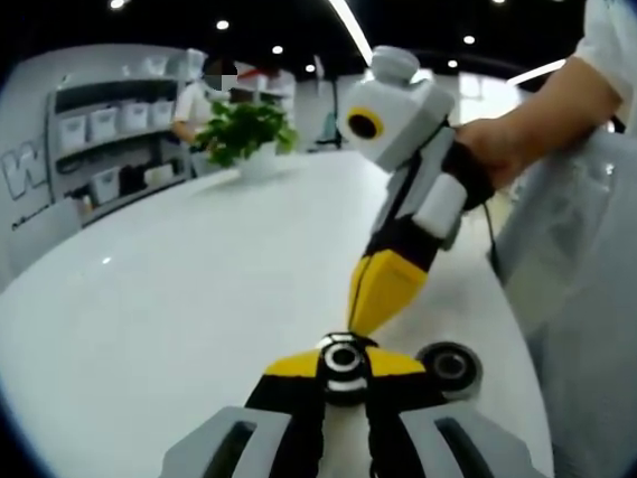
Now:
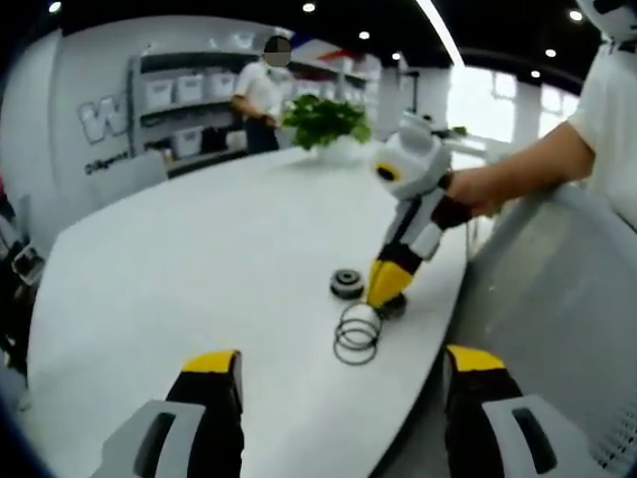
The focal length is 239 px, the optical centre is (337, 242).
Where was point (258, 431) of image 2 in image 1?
out of view
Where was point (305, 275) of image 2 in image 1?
[252, 363]
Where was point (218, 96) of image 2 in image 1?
[132, 129]
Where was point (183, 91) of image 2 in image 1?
[96, 127]
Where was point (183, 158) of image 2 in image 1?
[103, 204]
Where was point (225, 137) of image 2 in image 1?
[143, 174]
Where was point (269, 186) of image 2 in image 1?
[183, 216]
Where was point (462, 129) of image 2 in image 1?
hidden
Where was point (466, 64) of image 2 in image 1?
hidden
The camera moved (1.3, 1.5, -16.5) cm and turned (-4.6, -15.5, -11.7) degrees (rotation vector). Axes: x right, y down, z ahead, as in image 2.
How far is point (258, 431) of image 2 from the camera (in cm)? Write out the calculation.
In image 1: out of view, so can't triangulate
Depth by eye ≈ 13.8 cm
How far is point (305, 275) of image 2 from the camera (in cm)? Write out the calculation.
In image 1: (252, 363)
Lens distortion: too large to triangulate
Depth by eye ≈ 32.0 cm
